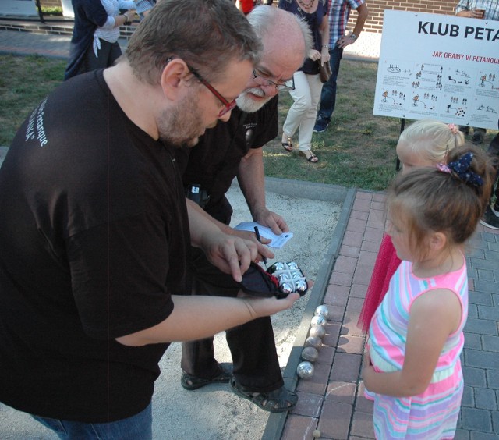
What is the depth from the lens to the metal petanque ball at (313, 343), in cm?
325.0
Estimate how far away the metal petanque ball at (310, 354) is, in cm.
314.5
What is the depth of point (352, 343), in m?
3.320
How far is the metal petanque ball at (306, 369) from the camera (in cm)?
304.3
